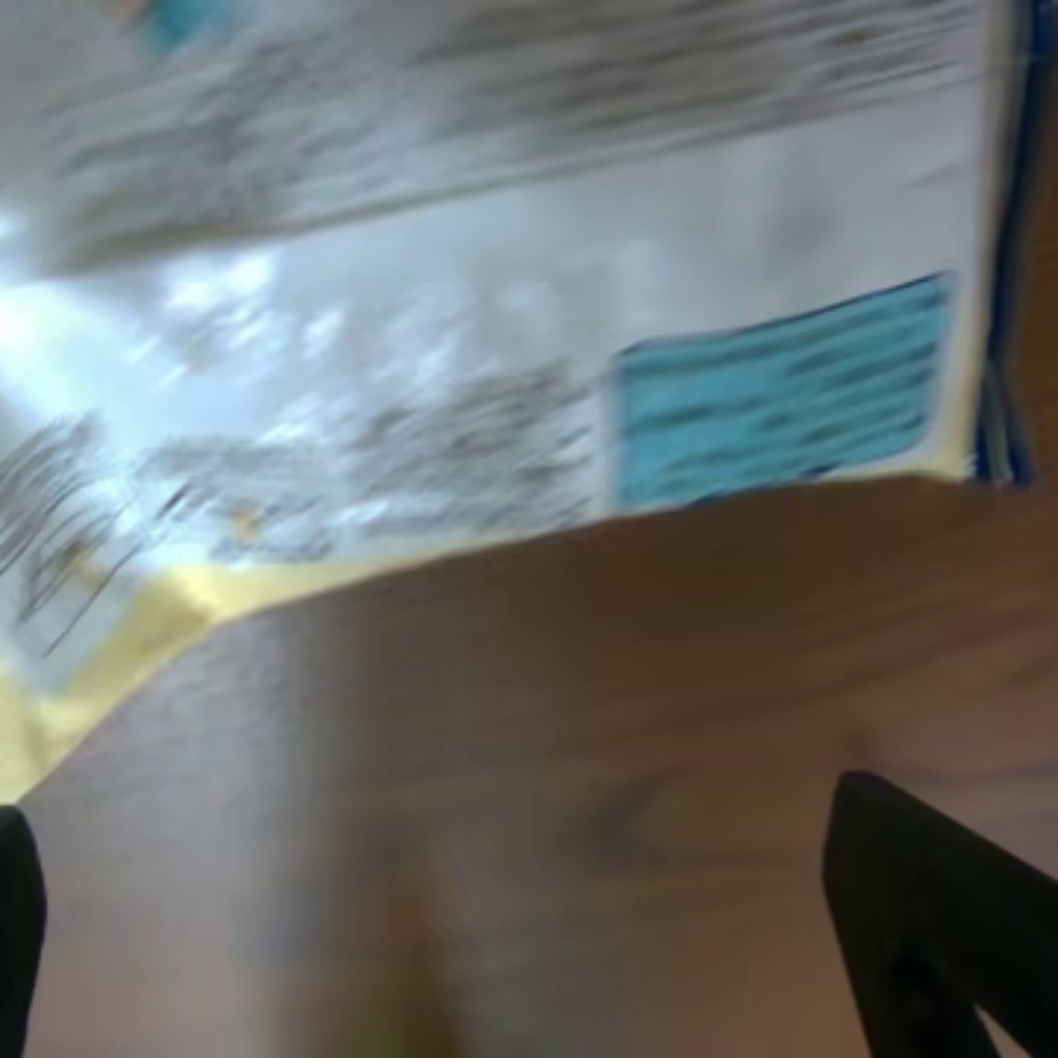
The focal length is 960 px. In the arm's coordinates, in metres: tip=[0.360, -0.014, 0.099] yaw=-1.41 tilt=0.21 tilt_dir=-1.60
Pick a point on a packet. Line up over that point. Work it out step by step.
Packet: at (360, 324)
Where the gripper would land: (301, 455)
Offset right in the picture ≈ 0.012 m
Offset up in the picture ≈ 0.026 m
Picture right, in the arm's axes = (cos(yaw), sin(yaw)) = (cos(-1.41), sin(-1.41)) = (0.160, -0.987)
Picture up, in the arm's axes = (-sin(yaw), cos(yaw)) = (0.987, 0.160)
Move = offset right · picture right + offset up · picture up = 0.012 · (0.160, -0.987) + 0.026 · (0.987, 0.160) = (0.028, -0.008) m
New position = tip + move = (0.360, -0.014) + (0.028, -0.008) = (0.388, -0.022) m
Length of the move = √(0.028² + (-0.008)²) = 0.029 m
Lined up already (within 0.02 m)? 0.029 ≥ 0.02, so no
